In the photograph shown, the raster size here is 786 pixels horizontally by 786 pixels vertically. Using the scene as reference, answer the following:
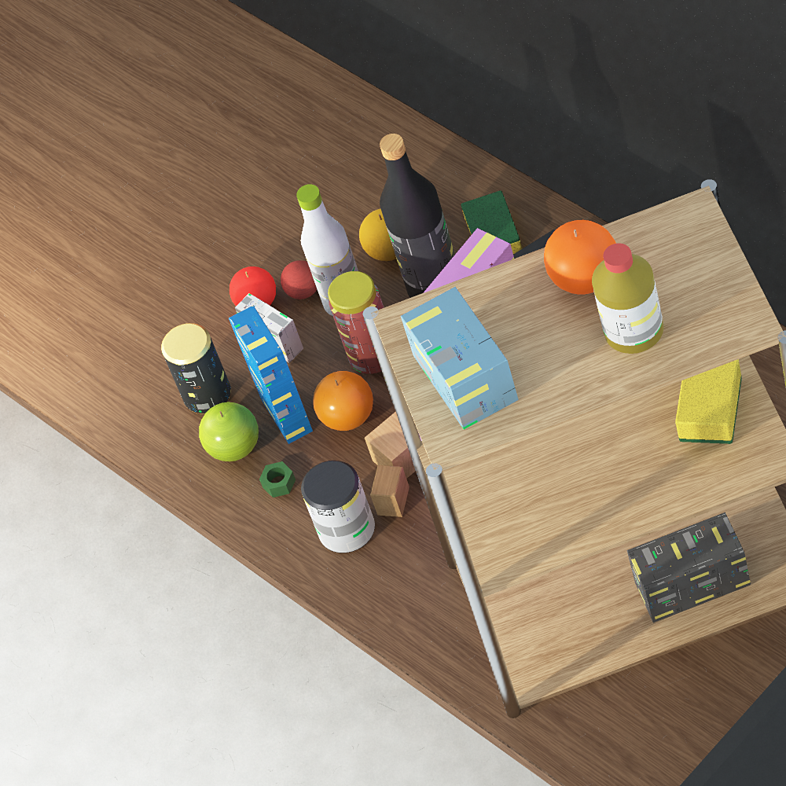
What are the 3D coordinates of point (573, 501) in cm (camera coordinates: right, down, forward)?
(20.9, 12.5, 356.5)

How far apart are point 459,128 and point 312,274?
64.1 centimetres

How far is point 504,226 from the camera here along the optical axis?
4.129m

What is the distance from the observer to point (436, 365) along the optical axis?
3.289 meters

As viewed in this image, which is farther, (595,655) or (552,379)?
(595,655)

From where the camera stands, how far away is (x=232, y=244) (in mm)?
4242

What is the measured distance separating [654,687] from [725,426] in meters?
0.369

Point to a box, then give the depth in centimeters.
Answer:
[270, 374], 390.9 centimeters

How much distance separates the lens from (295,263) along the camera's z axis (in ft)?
13.566

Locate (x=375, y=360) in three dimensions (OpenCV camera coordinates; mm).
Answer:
(-23, -43, 4038)

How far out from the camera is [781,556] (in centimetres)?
377.6

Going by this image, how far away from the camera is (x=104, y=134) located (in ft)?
14.459

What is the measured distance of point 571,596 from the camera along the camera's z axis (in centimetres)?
380.2

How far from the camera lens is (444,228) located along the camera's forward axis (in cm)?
402.0

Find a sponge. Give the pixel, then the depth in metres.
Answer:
(710, 405), 3.555 metres

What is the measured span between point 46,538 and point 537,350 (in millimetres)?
1634

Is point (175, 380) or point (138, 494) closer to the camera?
point (175, 380)

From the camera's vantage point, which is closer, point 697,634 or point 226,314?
point 697,634

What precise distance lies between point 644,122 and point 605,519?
32.99 inches
